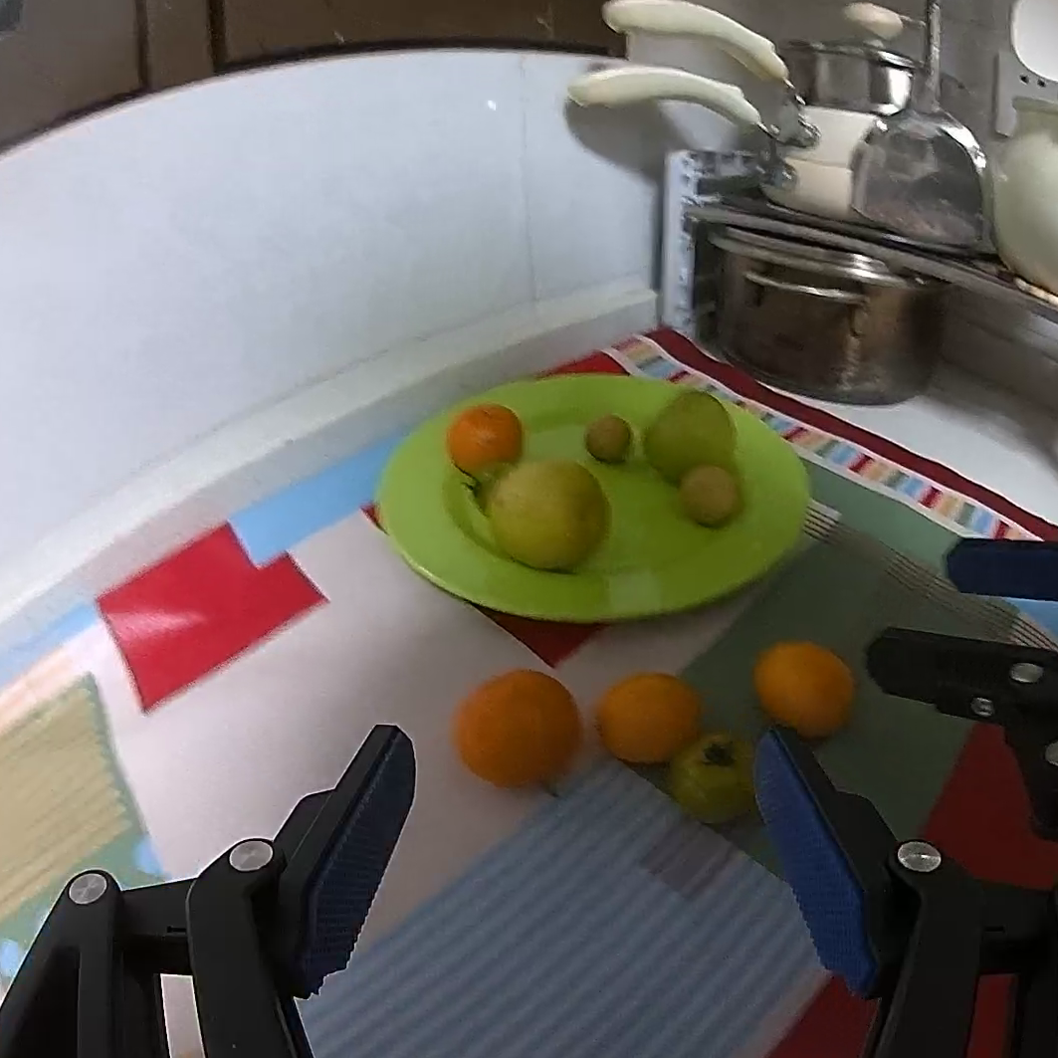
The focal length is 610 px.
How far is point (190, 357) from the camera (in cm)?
24.9
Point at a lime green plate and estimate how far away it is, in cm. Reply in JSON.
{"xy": [654, 563], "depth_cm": 27.2}
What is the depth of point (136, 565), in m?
0.26
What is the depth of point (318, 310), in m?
0.29
